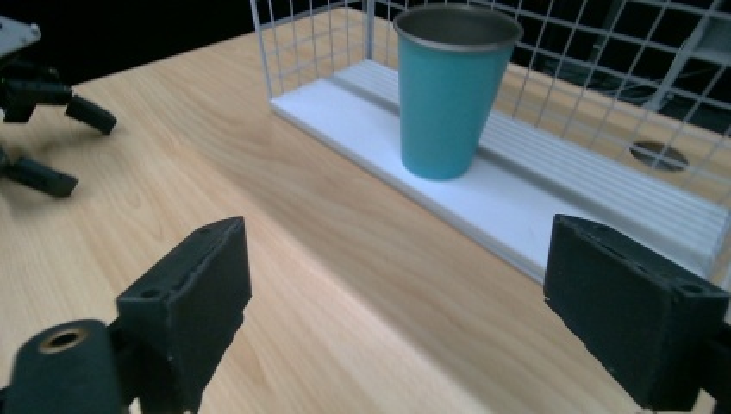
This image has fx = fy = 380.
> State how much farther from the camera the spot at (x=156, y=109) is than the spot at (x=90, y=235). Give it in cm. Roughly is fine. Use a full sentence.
Along the optical axis, the spot at (x=156, y=109) is offset behind the spot at (x=90, y=235) by 14 centimetres.
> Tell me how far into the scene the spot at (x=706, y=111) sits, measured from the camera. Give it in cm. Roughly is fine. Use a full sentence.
Along the camera's viewing axis, the spot at (x=706, y=111) is 175 centimetres out.
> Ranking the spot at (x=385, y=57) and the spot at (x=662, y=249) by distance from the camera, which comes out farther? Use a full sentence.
Of the spot at (x=385, y=57) and the spot at (x=662, y=249), the one sitting further away is the spot at (x=385, y=57).
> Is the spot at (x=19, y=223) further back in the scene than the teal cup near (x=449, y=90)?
yes
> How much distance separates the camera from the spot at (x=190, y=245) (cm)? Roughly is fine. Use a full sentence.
The distance from the camera to the spot at (x=190, y=245) is 8 centimetres.
